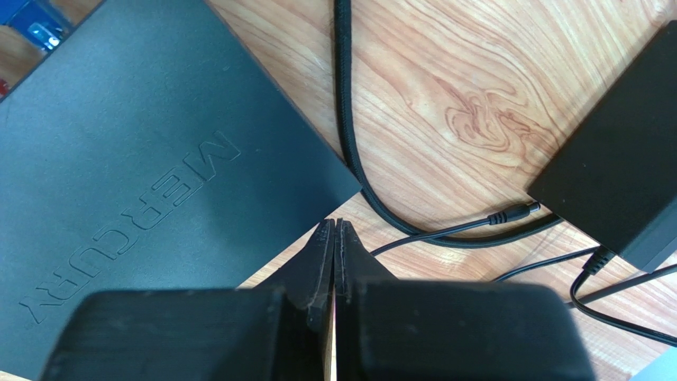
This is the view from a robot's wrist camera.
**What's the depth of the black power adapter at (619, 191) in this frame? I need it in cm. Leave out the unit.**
16.3

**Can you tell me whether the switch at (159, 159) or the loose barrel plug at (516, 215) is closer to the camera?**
switch

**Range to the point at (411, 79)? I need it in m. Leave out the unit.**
0.148

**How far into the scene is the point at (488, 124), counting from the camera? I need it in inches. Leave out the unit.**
6.7

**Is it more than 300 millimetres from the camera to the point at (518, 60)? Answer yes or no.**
No

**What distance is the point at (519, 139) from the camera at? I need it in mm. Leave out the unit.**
179

